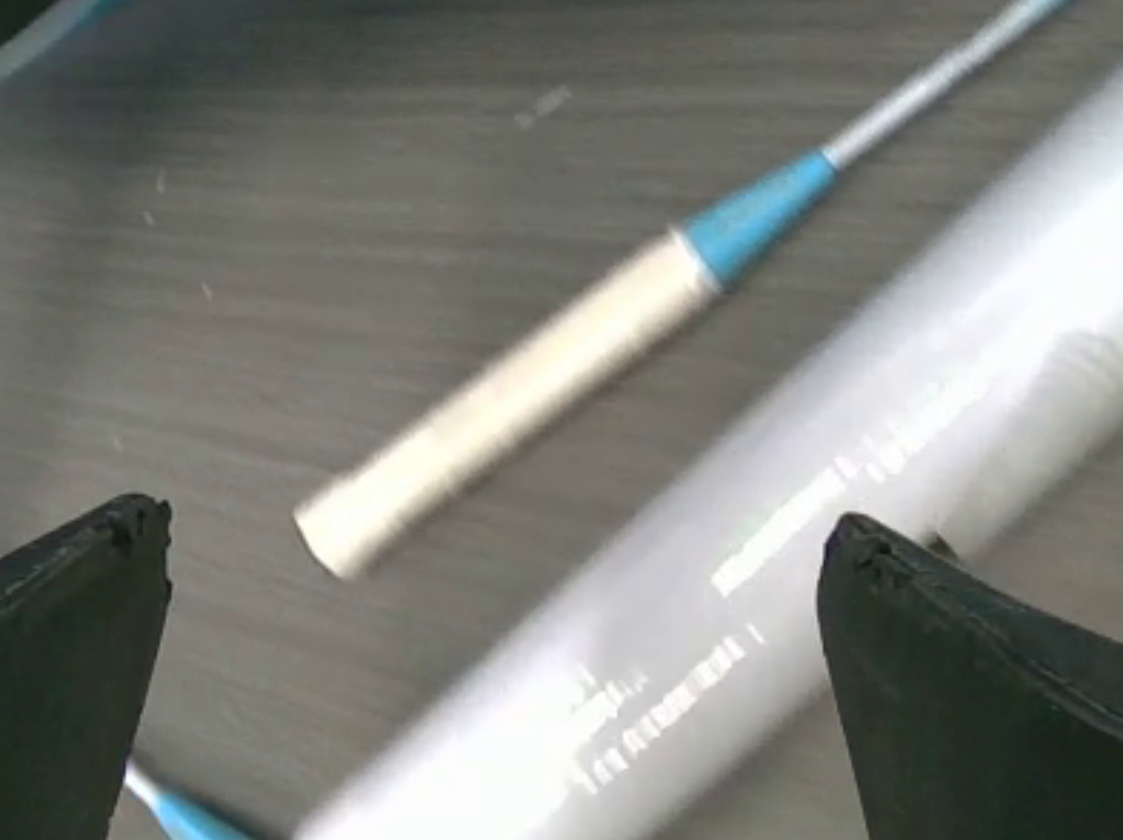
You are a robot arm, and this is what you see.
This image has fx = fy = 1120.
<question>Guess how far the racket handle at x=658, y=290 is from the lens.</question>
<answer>0.350 metres.</answer>
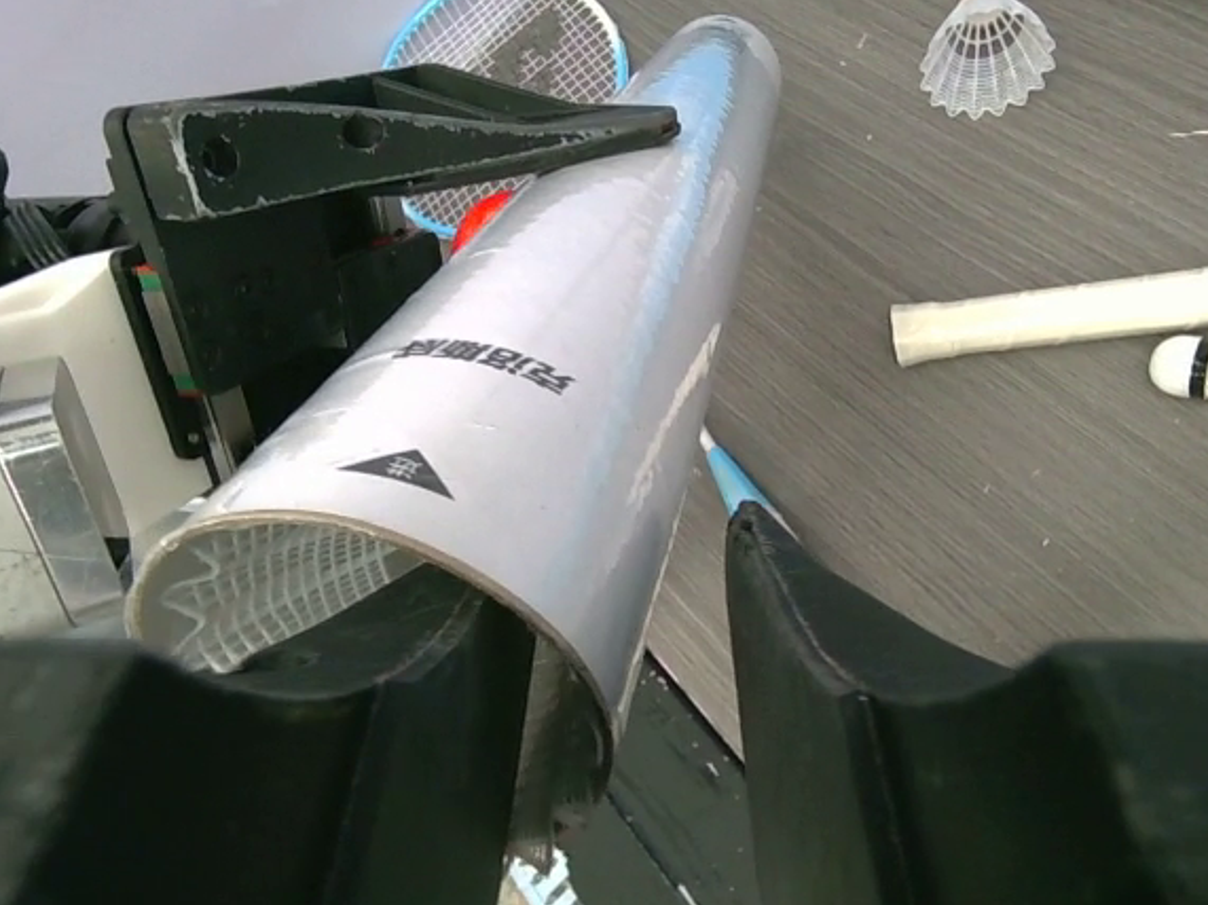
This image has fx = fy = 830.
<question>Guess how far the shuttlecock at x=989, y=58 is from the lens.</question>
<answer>0.431 metres.</answer>
